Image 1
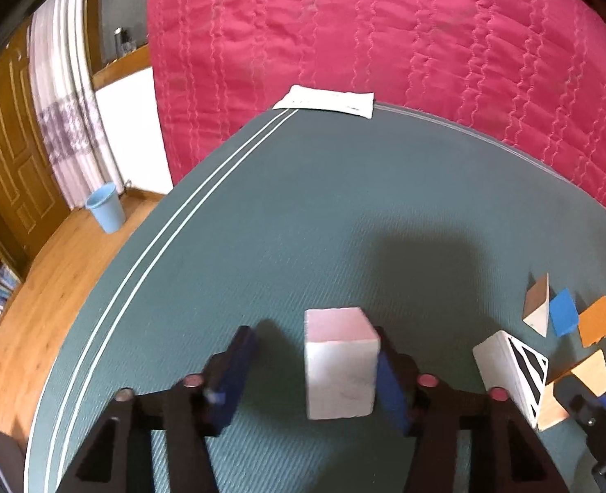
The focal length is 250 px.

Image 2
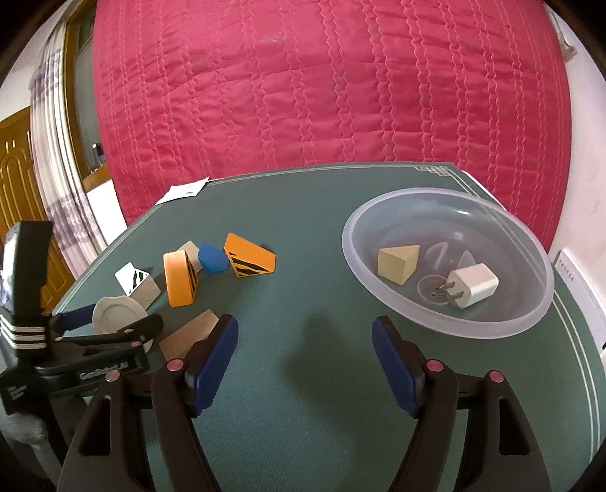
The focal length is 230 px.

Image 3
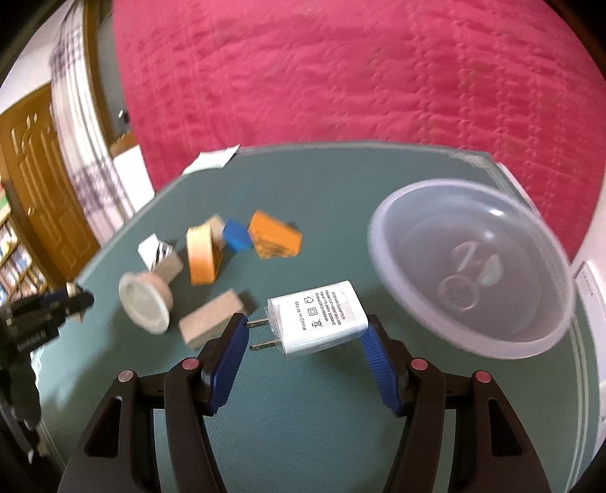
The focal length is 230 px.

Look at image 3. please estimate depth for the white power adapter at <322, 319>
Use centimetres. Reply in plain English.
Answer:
Judging by eye, the white power adapter at <322, 319> is 10.9 centimeters from the camera.
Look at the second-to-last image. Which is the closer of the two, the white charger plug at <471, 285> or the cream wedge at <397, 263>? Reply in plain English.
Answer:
Between the white charger plug at <471, 285> and the cream wedge at <397, 263>, the one closer to the camera is the white charger plug.
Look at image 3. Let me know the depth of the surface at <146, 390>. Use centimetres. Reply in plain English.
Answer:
Along the camera's viewing axis, the surface at <146, 390> is 5.8 centimeters out.
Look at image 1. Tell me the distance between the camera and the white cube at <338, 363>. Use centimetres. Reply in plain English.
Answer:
The camera is separated from the white cube at <338, 363> by 9.2 centimeters.
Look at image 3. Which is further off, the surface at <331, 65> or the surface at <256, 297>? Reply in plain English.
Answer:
Given the surface at <331, 65> and the surface at <256, 297>, the farther one from the lens is the surface at <331, 65>.
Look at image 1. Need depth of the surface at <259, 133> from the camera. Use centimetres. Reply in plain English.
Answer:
The surface at <259, 133> is at a depth of 28.2 centimeters.
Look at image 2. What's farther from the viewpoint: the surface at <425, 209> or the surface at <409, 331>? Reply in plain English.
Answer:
In terms of distance to the camera, between the surface at <425, 209> and the surface at <409, 331> the larger belongs to the surface at <425, 209>.
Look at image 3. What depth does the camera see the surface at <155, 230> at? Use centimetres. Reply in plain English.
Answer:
The depth at the surface at <155, 230> is 34.4 centimeters.
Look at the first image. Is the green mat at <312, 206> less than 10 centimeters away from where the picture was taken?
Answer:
Nope
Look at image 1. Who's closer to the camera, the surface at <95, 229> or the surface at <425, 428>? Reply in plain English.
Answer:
Depth-wise, of the surface at <95, 229> and the surface at <425, 428>, the nearer is the surface at <425, 428>.
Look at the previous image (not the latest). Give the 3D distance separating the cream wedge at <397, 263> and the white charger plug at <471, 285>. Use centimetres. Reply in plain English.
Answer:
The 3D distance between the cream wedge at <397, 263> and the white charger plug at <471, 285> comes to 6.8 centimeters.
